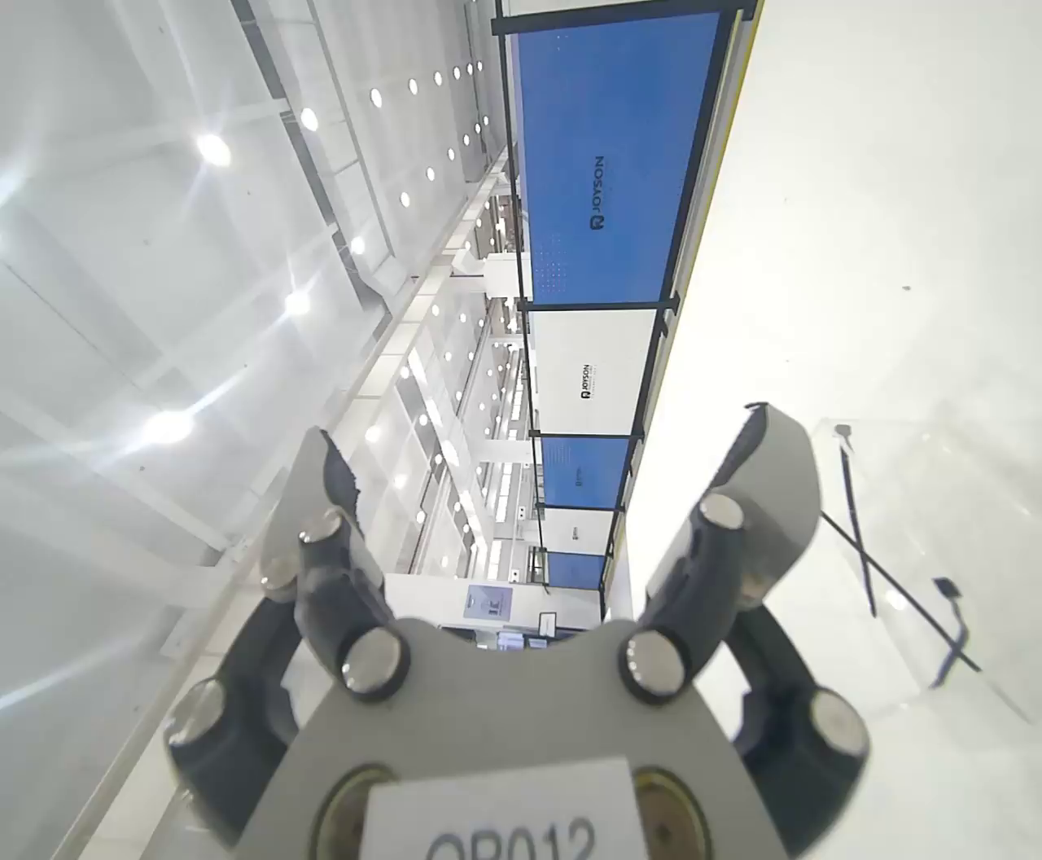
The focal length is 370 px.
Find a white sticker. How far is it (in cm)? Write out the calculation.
Position in the image: (500, 809)
Edges: (366, 808), (637, 808)
Size in pixels = 637 - 366 = 271 px
Actual size ≈ 3.3 cm
Depth = focal length × actual size / size in pixels = 370 × 3.3 / 271 = 4.5 cm
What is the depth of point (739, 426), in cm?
32.7
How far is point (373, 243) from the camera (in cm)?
386.3
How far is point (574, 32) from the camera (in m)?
1.551
